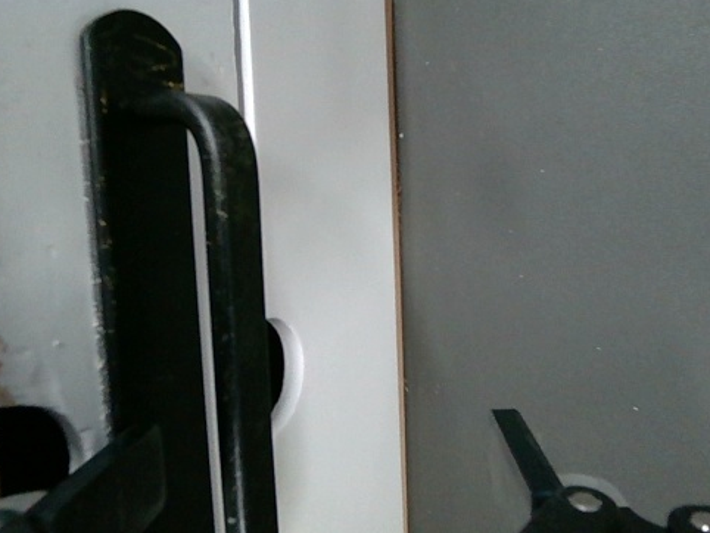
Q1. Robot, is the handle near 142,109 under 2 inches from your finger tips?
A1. No.

